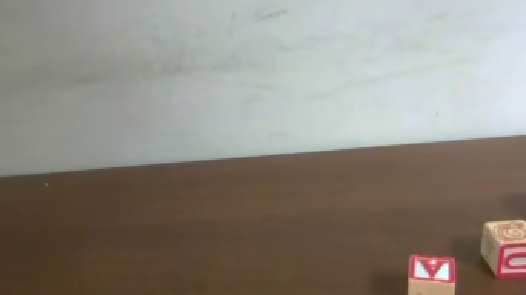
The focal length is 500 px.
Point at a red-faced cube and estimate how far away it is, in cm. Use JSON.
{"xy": [512, 246], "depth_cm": 36.2}
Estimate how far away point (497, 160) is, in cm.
54.0
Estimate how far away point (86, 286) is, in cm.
44.6
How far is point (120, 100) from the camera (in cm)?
63.9
